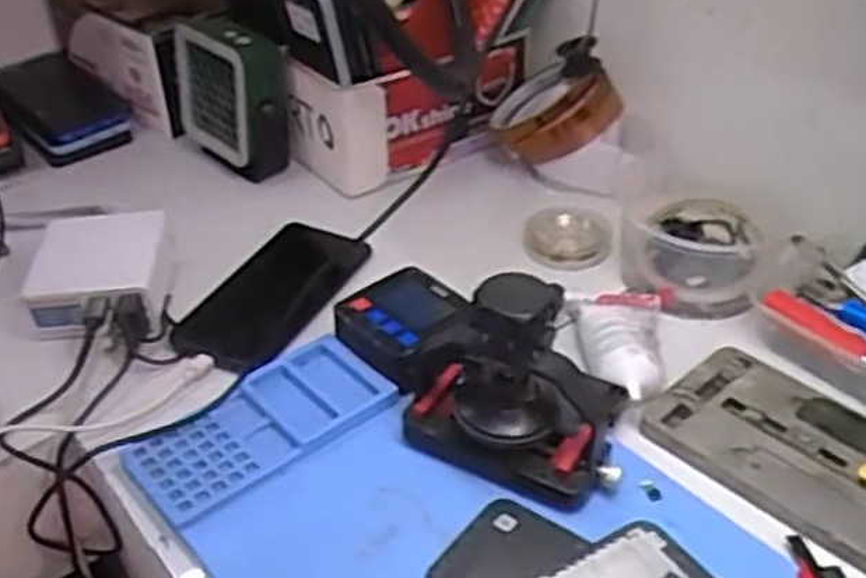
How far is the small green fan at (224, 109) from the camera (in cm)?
78.2
